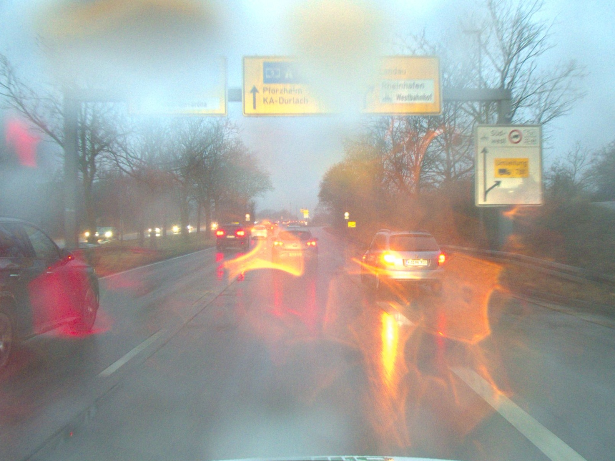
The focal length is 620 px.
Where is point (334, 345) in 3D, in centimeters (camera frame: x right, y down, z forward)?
(94, 378, 2140)

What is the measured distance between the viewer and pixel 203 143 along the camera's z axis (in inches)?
842

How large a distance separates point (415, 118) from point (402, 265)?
869 centimetres

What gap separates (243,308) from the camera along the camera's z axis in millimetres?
21523

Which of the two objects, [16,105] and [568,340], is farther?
[16,105]

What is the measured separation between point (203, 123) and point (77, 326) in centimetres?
1364

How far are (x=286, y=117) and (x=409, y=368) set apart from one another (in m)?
10.3

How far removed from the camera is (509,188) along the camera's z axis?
71.1 feet

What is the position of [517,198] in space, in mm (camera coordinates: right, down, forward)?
(7375, -1089, 21695)

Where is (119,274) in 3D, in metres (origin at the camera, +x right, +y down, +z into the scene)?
(-6.35, 1.40, 20.99)

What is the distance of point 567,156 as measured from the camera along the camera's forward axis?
839 inches

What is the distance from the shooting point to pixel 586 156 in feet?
69.1

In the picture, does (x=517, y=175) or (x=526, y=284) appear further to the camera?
(x=517, y=175)

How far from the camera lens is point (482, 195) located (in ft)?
71.0

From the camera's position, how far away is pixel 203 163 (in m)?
21.5

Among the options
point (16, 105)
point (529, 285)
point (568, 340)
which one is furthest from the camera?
point (16, 105)

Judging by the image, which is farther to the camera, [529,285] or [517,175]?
[517,175]

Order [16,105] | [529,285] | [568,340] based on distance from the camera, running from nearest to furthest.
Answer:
[529,285], [568,340], [16,105]

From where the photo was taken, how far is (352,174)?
2168 cm

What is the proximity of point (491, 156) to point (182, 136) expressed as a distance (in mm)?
10745

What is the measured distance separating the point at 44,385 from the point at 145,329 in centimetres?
1531

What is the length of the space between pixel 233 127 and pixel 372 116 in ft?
15.8

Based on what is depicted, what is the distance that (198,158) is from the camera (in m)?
21.5
